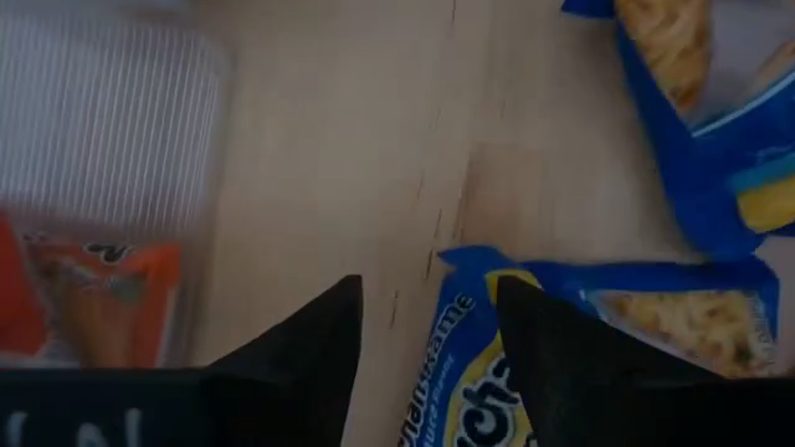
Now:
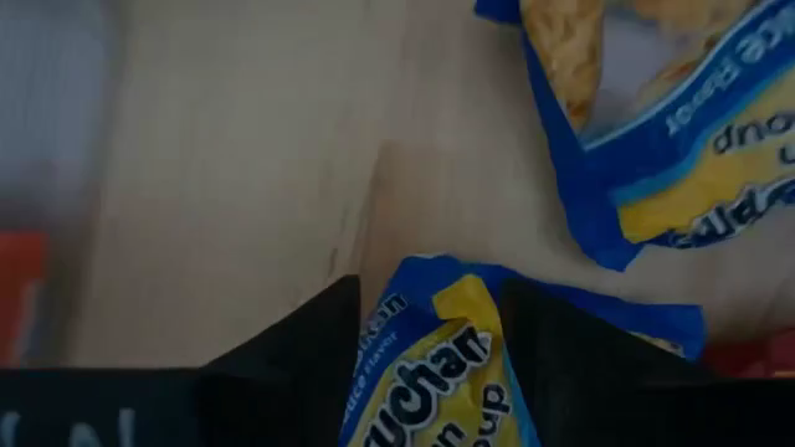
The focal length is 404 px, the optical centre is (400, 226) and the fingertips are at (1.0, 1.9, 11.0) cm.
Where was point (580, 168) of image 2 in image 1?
[689, 156]
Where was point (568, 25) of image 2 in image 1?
[670, 9]
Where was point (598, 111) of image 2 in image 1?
[710, 94]
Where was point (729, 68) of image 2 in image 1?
out of view
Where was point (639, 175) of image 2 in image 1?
[761, 159]
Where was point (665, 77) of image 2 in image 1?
[789, 50]
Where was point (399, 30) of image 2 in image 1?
[484, 35]
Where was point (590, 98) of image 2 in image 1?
[699, 83]
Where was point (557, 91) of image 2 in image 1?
[659, 79]
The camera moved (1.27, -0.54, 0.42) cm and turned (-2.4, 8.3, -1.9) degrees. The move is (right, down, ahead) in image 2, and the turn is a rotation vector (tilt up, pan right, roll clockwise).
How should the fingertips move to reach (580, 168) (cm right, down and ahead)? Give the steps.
In image 1: (689, 156)
Lens distortion: small
Without the rotation = (689, 156) rotated by (2.4, -8.3, 1.9) degrees = (612, 153)
Parallax in x = 612 - 580 = 32 px
Pixels from centre = 612 - 400 = 212 px
Depth = (focal length · move right - pixels from centre · move ahead) / parallax = (404 · 1.27 - 212 · 0.42) / 32 = (513.08 - 89.04) / 32 = 424.04 / 32 = 13.3 cm
Right of the camera = (x - centre x) · depth / focal length = (580 - 400) · 13.3 / 404 = 5.9 cm
Down from the camera = (y - centre y) · depth / focal length = (168 - 226) · 13.3 / 404 = -1.9 cm
Offset = (right, down, depth) - fingertips = (5.9, -1.9, 13.3) - (1.0, 1.9, 11.0) = (4.9, -3.8, 2.3) cm
Between the fingers? no
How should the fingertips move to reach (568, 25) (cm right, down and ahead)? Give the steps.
In image 1: (670, 9)
Lens distortion: small
Without the rotation = (670, 9) rotated by (2.4, -8.3, 1.9) degrees = (604, 13)
Parallax in x = 604 - 568 = 36 px
Pixels from centre = 604 - 400 = 204 px
Depth = (focal length · move right - pixels from centre · move ahead) / parallax = (404 · 1.27 - 204 · 0.42) / 36 = (513.08 - 85.68) / 36 = 427.4 / 36 = 11.9 cm
Right of the camera = (x - centre x) · depth / focal length = (568 - 400) · 11.9 / 404 = 4.9 cm
Down from the camera = (y - centre y) · depth / focal length = (25 - 226) · 11.9 / 404 = -5.9 cm
Offset = (right, down, depth) - fingertips = (4.9, -5.9, 11.9) - (1.0, 1.9, 11.0) = (3.9, -7.8, 0.9) cm
Between the fingers? no
